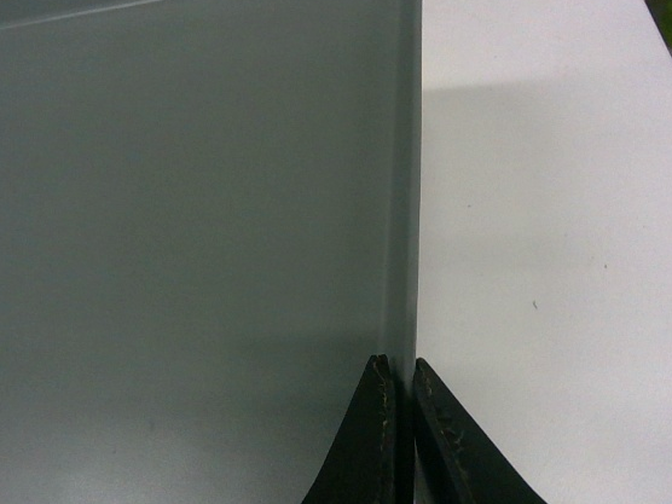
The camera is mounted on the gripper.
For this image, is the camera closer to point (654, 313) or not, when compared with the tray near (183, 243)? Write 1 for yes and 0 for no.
0
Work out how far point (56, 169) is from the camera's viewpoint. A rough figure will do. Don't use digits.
seventeen centimetres
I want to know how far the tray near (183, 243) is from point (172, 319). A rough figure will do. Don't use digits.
two centimetres
